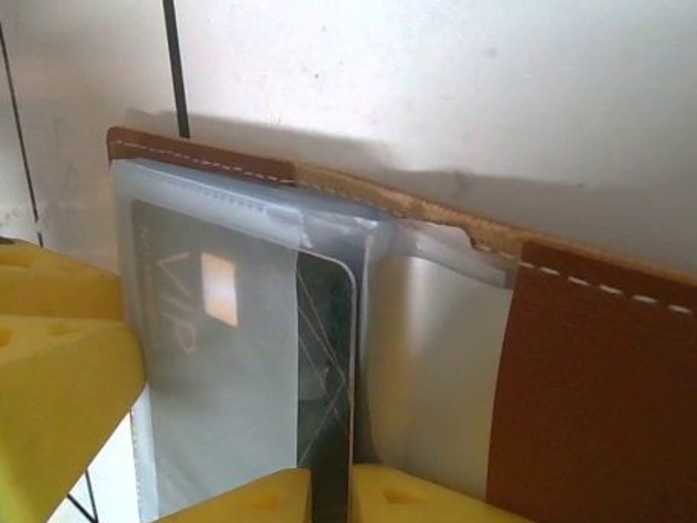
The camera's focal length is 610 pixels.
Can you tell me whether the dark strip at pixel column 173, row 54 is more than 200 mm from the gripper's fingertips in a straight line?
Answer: No
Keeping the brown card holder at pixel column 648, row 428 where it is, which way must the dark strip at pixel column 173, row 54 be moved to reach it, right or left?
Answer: Right
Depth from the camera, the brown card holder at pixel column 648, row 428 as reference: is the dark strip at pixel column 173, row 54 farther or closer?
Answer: Farther
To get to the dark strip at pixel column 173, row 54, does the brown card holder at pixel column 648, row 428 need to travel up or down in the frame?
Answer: Up
